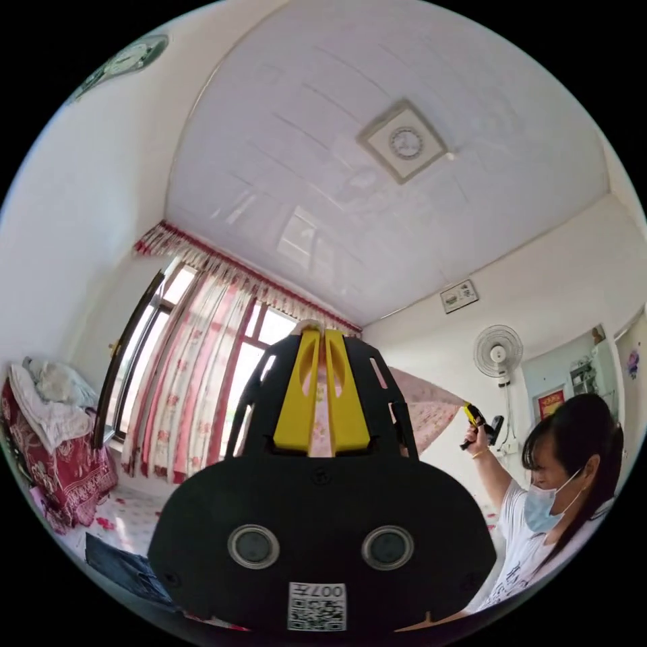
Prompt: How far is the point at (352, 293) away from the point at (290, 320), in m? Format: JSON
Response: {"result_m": 1.091}

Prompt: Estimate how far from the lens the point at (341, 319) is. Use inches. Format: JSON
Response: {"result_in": 134.3}

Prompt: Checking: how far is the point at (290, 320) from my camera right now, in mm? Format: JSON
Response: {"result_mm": 3083}

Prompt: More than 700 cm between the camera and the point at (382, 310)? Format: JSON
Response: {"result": false}

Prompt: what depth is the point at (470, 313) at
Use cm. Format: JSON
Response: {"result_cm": 214.4}

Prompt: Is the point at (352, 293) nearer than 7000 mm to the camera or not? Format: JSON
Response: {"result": true}

